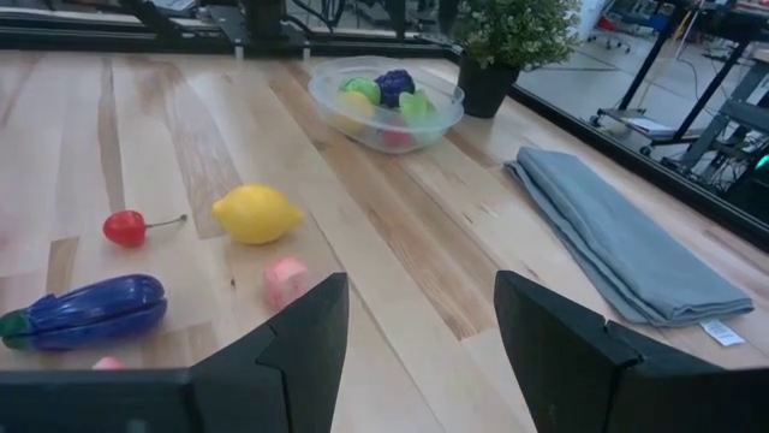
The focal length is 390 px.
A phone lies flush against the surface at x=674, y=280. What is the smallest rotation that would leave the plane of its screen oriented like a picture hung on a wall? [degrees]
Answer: 88
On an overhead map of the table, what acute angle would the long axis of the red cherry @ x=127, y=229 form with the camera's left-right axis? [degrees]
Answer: 12
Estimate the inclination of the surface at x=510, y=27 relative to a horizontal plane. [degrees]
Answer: 77
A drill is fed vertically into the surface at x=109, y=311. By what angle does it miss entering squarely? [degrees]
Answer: 45
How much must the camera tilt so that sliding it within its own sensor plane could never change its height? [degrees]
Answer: 53
